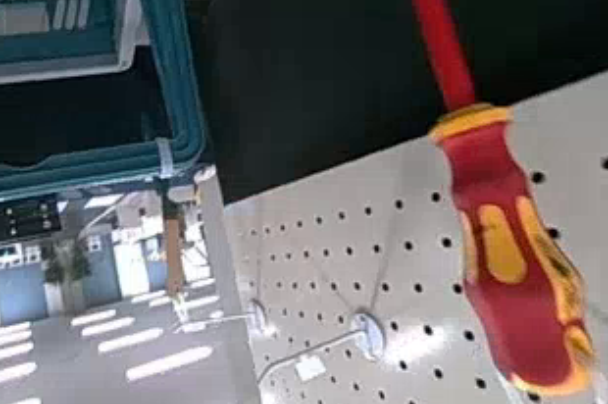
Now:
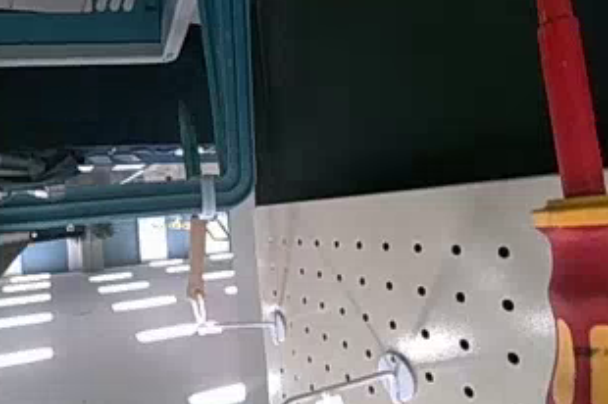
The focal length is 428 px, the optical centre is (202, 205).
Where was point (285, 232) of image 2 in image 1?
[253, 224]
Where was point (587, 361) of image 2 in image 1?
[480, 236]
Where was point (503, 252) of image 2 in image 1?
[435, 197]
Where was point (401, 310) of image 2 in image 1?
[362, 271]
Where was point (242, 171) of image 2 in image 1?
[193, 132]
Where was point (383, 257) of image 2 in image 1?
[341, 227]
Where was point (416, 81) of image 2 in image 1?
[346, 65]
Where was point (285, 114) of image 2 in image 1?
[239, 116]
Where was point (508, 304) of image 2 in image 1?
[447, 242]
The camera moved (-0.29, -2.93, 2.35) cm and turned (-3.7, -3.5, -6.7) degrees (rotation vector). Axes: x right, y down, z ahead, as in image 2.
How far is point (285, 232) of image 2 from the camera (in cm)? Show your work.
In image 1: (253, 224)
Lens distortion: small
With the camera's turn undone = (253, 224) rotated by (3.7, 3.5, 6.7) degrees = (279, 204)
Parallax in y = 204 − 232 = -28 px
Pixels from centre = 204 − 205 = -1 px
Depth = (focal length × move down − pixels from centre × move ahead) / parallax = (428 × (-2.93) − (-1) × 2.35) / (-28) = (-1254.04 − (-2.35)) / (-28) = -1251.69 / (-28) = 44.7 cm
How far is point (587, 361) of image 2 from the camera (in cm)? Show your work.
In image 1: (480, 236)
Lens distortion: small
With the camera's turn undone = (480, 236) rotated by (3.7, 3.5, 6.7) degrees = (513, 244)
Parallax in y = 244 − 361 = -117 px
Pixels from centre = 244 − 205 = 39 px
Depth = (focal length × move down − pixels from centre × move ahead) / parallax = (428 × (-2.93) − 39 × 2.35) / (-117) = (-1254.04 − 91.65) / (-117) = -1345.69 / (-117) = 11.5 cm
